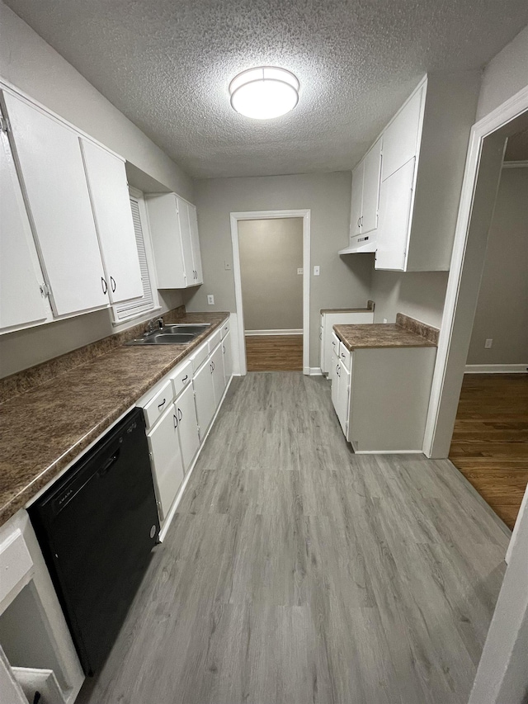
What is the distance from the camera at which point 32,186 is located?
111 centimetres

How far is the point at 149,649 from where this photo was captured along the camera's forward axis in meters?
1.15

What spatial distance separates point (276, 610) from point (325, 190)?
12.4 ft

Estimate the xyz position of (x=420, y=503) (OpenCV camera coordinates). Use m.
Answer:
(1.00, 0.97, 1.79)

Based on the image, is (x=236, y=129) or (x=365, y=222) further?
(x=365, y=222)

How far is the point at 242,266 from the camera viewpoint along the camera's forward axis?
18.2 ft

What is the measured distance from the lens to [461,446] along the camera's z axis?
2.29 metres

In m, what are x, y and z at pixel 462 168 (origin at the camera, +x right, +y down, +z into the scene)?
(1.20, -1.10, 1.68)

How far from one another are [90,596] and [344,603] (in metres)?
1.06

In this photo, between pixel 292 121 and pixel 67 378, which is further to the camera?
pixel 292 121

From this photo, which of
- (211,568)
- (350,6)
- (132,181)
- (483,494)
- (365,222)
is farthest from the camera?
(365,222)

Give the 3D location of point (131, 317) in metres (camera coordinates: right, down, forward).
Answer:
(-1.08, -0.28, 2.27)

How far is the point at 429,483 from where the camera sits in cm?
194

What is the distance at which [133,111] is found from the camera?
1856 mm

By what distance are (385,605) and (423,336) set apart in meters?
1.74

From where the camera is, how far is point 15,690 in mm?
583

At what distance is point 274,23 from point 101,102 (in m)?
1.12

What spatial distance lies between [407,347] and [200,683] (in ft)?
6.82

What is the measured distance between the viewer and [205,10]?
3.71 ft

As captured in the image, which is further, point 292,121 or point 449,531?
point 292,121

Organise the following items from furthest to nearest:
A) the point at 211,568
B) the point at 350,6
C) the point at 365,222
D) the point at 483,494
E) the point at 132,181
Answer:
the point at 365,222 > the point at 132,181 > the point at 483,494 > the point at 211,568 > the point at 350,6

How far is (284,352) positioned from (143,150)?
340 centimetres

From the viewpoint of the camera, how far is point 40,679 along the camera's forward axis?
849mm
